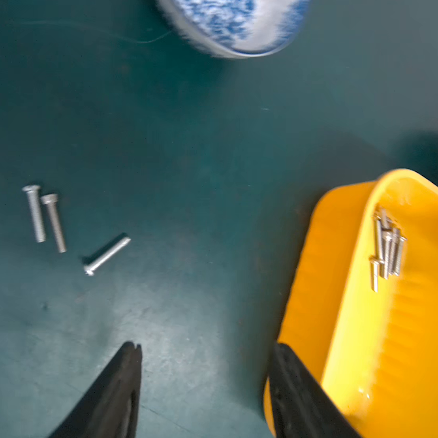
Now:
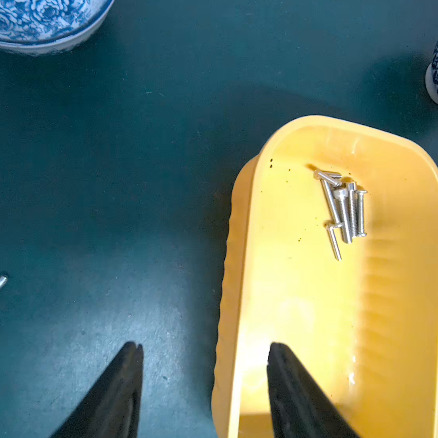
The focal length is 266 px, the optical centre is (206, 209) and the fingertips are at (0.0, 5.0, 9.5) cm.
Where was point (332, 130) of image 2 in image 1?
[416, 185]
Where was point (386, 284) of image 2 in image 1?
[409, 319]
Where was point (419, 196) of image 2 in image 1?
out of view
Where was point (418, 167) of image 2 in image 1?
out of view
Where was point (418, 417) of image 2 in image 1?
[425, 432]
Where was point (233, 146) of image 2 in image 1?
[318, 172]
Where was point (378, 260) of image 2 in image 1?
[404, 298]
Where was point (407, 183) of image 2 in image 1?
out of view
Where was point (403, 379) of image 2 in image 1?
[415, 400]
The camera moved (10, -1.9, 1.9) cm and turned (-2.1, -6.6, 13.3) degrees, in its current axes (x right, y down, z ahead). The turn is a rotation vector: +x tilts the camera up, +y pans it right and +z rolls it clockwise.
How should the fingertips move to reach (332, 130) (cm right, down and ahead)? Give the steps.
Match in image 1: (416, 185)
Lens distortion: small
Corrected for the turn = (416, 185) rotated by (2.1, 6.6, -13.3) degrees = (458, 115)
Shift in x = 458 - 332 = 126 px
Pixels from centre = 458 - 206 = 252 px
Depth = (focal length * move right - pixels from centre * move ahead) / shift = (266 * 10 - 252 * 1.9) / 126 = (2660 - 478.8) / 126 = 2181.2 / 126 = 17.3 cm
Right of the camera ≈ 8.2 cm
Down from the camera ≈ -4.8 cm
From the fingertips = (right, down, depth) - fingertips = (8.2, -4.8, 17.3) - (0.0, 5.0, 9.5) = (8.2, -9.8, 7.8) cm
Between the fingers? no
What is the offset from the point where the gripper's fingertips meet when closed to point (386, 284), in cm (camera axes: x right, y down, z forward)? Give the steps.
Match in image 1: (409, 319)
Lens distortion: small
Corrected for the turn = (409, 319) rotated by (2.1, 6.6, -13.3) degrees = (481, 261)
Shift in x = 481 - 386 = 95 px
Pixels from centre = 481 - 206 = 275 px
Depth = (focal length * move right - pixels from centre * move ahead) / shift = (266 * 10 - 275 * 1.9) / 95 = (2660 - 522.5) / 95 = 2137.5 / 95 = 22.5 cm
Right of the camera ≈ 15.3 cm
Down from the camera ≈ 6.0 cm
From the fingertips = (right, down, depth) - fingertips = (15.3, 6.0, 22.5) - (0.0, 5.0, 9.5) = (15.3, 1.0, 13.0) cm
Between the fingers? no
